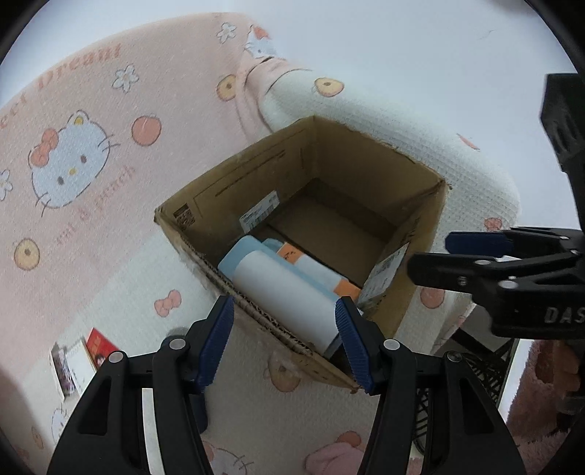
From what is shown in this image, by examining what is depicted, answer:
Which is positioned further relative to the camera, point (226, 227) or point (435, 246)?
point (435, 246)

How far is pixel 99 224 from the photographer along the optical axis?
308 millimetres

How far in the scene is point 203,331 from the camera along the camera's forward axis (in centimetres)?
8.2

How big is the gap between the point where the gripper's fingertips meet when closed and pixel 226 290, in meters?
0.050

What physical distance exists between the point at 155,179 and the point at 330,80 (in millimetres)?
384

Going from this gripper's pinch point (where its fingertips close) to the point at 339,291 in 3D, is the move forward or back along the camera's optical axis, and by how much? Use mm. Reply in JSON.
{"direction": "forward", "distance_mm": 91}

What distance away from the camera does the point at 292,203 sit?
44.8 cm

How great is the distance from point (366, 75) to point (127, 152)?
0.490 m

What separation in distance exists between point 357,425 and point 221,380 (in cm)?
21.3

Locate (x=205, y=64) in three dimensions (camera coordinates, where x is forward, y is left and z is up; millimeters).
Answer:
(341, 178, 386)

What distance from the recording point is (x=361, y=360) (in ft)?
0.238

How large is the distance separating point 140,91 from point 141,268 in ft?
1.114

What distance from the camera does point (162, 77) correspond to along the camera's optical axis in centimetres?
29.2

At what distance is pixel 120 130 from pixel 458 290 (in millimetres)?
493

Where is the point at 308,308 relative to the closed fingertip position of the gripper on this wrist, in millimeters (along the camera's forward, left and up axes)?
(26, -15, -12)

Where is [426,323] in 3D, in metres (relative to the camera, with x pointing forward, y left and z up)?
(0.328, -0.248, -0.143)

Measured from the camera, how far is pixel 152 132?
0.338 metres

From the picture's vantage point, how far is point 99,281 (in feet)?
1.043

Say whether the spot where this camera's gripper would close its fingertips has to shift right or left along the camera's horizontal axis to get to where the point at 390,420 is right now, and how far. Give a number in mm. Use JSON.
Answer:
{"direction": "right", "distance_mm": 28}

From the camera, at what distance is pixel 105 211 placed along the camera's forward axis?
12.28 inches

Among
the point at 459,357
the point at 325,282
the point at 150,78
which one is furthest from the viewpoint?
the point at 150,78

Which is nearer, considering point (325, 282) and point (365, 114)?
point (325, 282)

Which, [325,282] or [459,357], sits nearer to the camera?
[459,357]

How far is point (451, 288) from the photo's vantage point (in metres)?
0.087

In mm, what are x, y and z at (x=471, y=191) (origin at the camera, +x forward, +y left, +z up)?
(257, -287, 83)

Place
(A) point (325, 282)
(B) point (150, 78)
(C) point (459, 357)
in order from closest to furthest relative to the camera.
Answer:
1. (C) point (459, 357)
2. (A) point (325, 282)
3. (B) point (150, 78)

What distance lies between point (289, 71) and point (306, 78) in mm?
46
